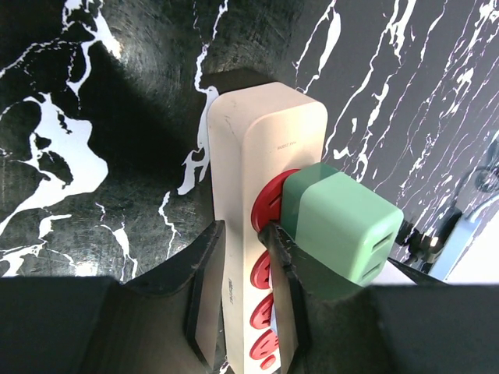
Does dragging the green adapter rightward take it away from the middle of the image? yes
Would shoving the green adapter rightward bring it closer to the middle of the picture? no
